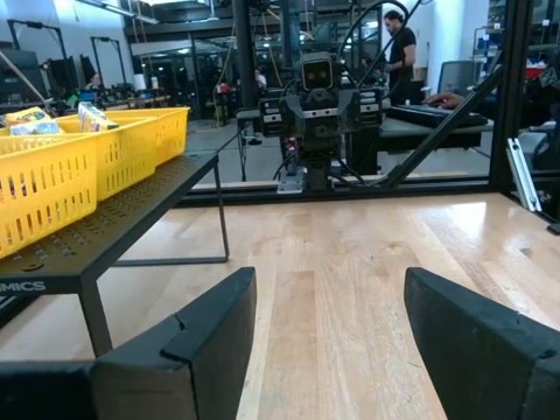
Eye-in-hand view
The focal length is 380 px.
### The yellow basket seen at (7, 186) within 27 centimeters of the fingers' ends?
yes

